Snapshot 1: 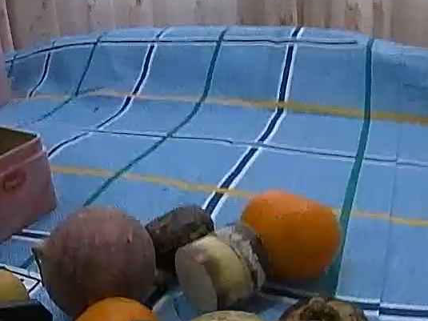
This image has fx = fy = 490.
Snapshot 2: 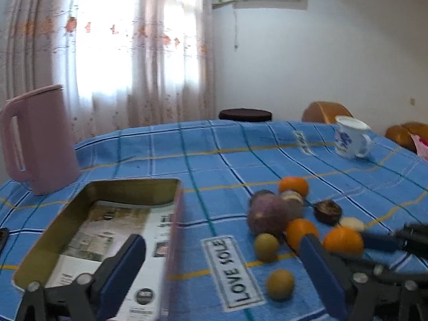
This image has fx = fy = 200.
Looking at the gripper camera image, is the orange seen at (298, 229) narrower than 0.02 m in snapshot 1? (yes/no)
no
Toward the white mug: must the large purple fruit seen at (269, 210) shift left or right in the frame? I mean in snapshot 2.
right
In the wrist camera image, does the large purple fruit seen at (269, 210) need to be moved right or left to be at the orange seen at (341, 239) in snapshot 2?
right
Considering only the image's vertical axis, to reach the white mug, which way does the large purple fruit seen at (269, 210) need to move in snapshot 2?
up
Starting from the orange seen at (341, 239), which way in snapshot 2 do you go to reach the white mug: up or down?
up
